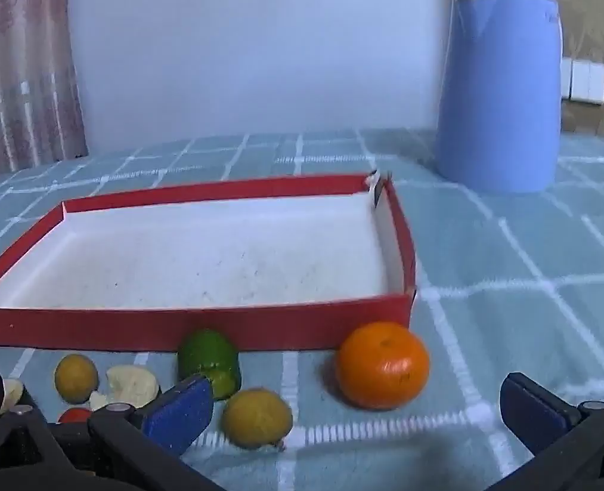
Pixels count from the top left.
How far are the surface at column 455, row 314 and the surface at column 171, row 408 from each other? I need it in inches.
~8.0 inches.

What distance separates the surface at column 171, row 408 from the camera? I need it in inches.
~4.1 inches.

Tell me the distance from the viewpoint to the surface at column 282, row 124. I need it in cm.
~117.6 centimetres.

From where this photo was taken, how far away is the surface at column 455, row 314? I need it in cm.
~26.2 centimetres.

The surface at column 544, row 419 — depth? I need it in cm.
~9.0 centimetres.

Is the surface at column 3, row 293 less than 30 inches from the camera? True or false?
True.

